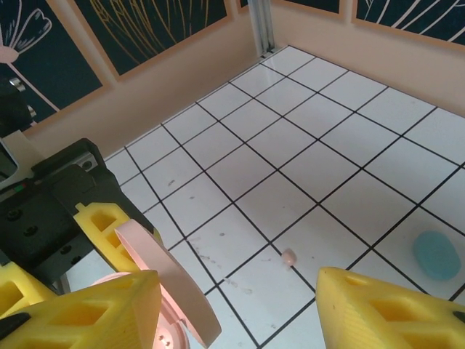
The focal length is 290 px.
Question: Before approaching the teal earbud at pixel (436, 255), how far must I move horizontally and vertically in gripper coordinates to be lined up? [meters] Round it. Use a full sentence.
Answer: To line the gripper up with the teal earbud at pixel (436, 255) in its own frame, it should move 0.25 m right and 0.18 m down.

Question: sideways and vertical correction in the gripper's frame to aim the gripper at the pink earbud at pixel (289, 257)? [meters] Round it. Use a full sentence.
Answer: In the gripper's own frame, pointing the fingers straight at the pink earbud at pixel (289, 257) calls for a shift of 0.08 m right and 0.21 m down.

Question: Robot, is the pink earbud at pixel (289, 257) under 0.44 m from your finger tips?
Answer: yes

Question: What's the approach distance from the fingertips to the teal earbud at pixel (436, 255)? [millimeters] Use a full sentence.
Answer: The along-axis distance from the fingertips to the teal earbud at pixel (436, 255) works out to 210 mm.

